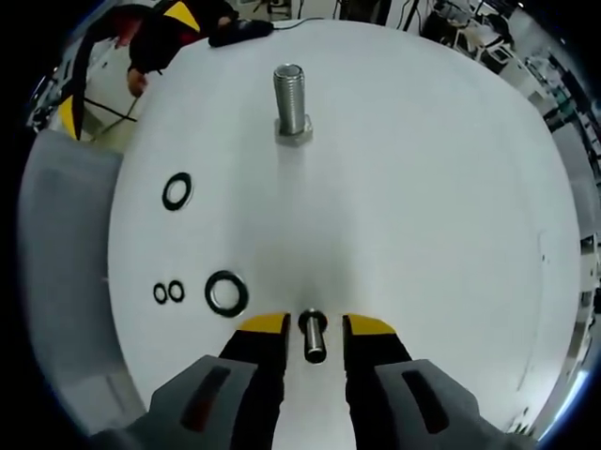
**I'd like the distance from the camera to the large bolt @ <292, 98>. I need it in cm. Digits only.**
10.9

**Camera-wise, the spot at pixel <161, 243> or the spot at pixel <177, 86>, which is closer?**
spot at pixel <161, 243>

**What depth does the camera see the spot at pixel <287, 194> at in cm? Digits only.**
14.6

